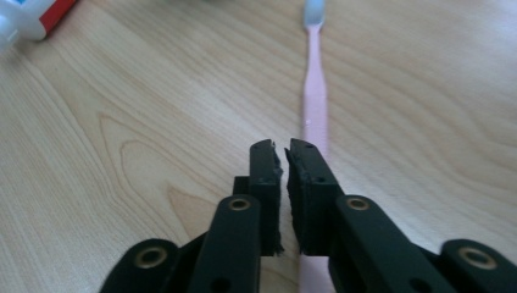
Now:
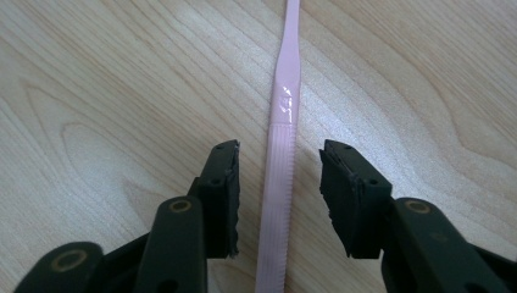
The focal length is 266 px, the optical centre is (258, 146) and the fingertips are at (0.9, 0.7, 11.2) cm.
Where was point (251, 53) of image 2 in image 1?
[283, 82]
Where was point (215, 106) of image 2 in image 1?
[253, 121]
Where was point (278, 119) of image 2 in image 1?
[310, 127]
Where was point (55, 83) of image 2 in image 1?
[123, 113]
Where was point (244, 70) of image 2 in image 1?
[277, 94]
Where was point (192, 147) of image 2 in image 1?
[232, 154]
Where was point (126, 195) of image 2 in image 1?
[168, 200]
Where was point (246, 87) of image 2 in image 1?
[280, 106]
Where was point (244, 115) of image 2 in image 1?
[279, 126]
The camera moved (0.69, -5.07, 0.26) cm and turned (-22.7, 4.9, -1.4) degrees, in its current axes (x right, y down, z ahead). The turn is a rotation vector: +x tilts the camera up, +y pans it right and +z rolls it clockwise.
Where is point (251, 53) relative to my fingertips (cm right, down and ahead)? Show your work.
Match in image 1: (283, 82)
Lens distortion: small
Without the rotation = (283, 82) rotated by (22.7, -4.9, 1.4) degrees = (266, -48)
Parallax in y = -48 - 53 = -101 px
Pixels from centre = -48 - 146 = -194 px
Depth = (focal length × move down - pixels from centre × move ahead) / parallax = (266 × (-5.07) - (-194) × 0.26) / (-101) = (-1348.62 - (-50.44)) / (-101) = -1298.18 / (-101) = 12.9 cm
Right of the camera = (x - centre x) × depth / focal length = (251 - 258) × 12.9 / 266 = -0.3 cm
Down from the camera = (y - centre y) × depth / focal length = (53 - 146) × 12.9 / 266 = -4.5 cm
Offset = (right, down, depth) - fingertips = (-0.3, -4.5, 12.9) - (0.9, 0.7, 11.2) = (-1.2, -5.2, 1.7) cm
If I closed now, would that point be between the fingertips? no
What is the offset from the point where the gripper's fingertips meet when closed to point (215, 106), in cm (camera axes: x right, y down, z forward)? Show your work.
Match in image 1: (253, 121)
Lens distortion: small
Without the rotation = (253, 121) rotated by (22.7, -4.9, 1.4) degrees = (230, 3)
Parallax in y = 3 - 106 = -103 px
Pixels from centre = 3 - 146 = -143 px
Depth = (focal length × move down - pixels from centre × move ahead) / parallax = (266 × (-5.07) - (-143) × 0.26) / (-103) = (-1348.62 - (-37.18)) / (-103) = -1311.44 / (-103) = 12.7 cm
Right of the camera = (x - centre x) × depth / focal length = (215 - 258) × 12.7 / 266 = -2.1 cm
Down from the camera = (y - centre y) × depth / focal length = (106 - 146) × 12.7 / 266 = -1.9 cm
Offset = (right, down, depth) - fingertips = (-2.1, -1.9, 12.7) - (0.9, 0.7, 11.2) = (-3.0, -2.6, 1.5) cm
If I closed now, would that point be between the fingertips? no
